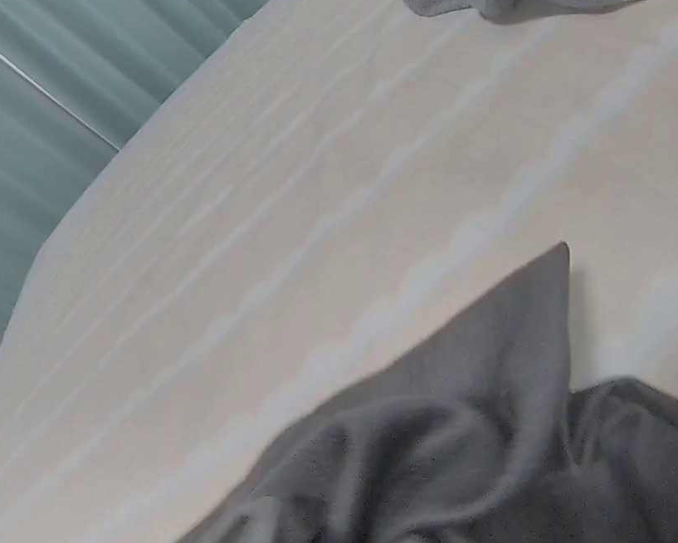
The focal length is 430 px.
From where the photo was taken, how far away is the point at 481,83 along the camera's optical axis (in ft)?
0.728

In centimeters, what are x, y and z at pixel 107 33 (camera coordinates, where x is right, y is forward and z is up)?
(-71.4, 113.3, 74.5)

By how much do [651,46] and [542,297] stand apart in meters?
0.146

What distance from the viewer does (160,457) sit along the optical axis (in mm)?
218

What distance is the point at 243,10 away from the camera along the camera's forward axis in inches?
47.87

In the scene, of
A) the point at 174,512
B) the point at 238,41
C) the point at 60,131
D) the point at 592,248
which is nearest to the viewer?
the point at 592,248

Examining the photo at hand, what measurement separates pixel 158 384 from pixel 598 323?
0.811 feet

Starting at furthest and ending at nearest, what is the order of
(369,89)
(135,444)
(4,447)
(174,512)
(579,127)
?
(4,447), (369,89), (135,444), (174,512), (579,127)

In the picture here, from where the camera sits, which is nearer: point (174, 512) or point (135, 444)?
point (174, 512)

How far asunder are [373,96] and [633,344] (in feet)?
0.781

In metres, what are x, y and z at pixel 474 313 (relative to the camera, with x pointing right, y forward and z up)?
(0.043, 0.132, -0.013)

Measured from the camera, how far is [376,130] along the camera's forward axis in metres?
0.261

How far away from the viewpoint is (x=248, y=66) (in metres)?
0.599

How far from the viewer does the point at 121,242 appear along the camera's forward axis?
498 millimetres

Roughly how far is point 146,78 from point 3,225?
82.5 centimetres

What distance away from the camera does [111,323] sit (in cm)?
37.2

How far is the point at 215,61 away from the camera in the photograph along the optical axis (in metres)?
0.863

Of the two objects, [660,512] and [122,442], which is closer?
[660,512]

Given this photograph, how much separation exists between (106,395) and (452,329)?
0.931 ft

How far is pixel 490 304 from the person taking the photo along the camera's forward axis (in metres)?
0.130

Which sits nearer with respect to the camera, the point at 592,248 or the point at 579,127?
the point at 592,248

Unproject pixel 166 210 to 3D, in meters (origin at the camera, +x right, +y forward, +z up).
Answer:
(-0.188, 0.445, 0.067)

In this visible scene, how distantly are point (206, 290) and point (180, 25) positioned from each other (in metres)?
1.260
